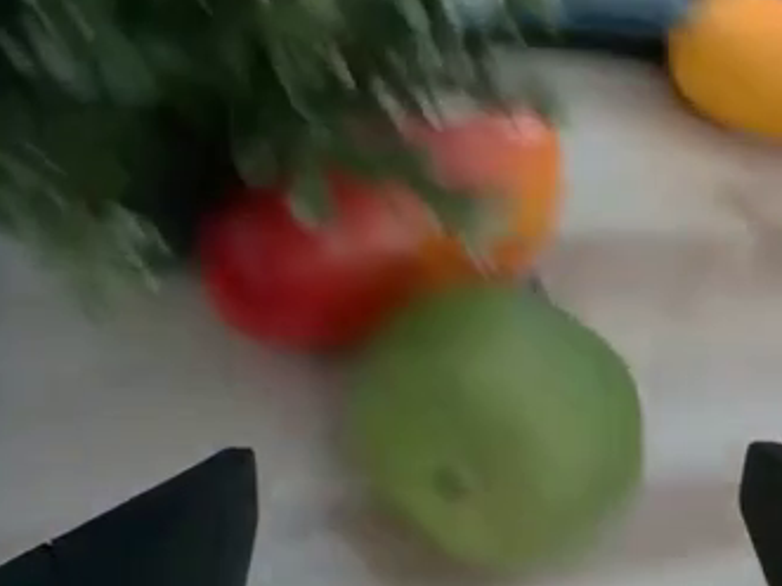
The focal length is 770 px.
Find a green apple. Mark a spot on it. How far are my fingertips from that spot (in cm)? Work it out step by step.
Where the fingertips would meet: pixel (500, 482), depth ≈ 11.0 cm
Green apple: pixel (494, 419), depth ≈ 18.5 cm
Forward = object depth - fingertip depth = 18.5 - 11.0 = 7.5 cm
Right of the fingertips ≈ 0.6 cm
Down from the fingertips ≈ -0.2 cm
Total distance = √(forward² + right² + down²) = √(7.5² + 0.6² + (-0.2)²) = 7.5 cm
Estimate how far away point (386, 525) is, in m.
0.227
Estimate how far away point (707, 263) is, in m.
0.315
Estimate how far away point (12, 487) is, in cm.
20.3
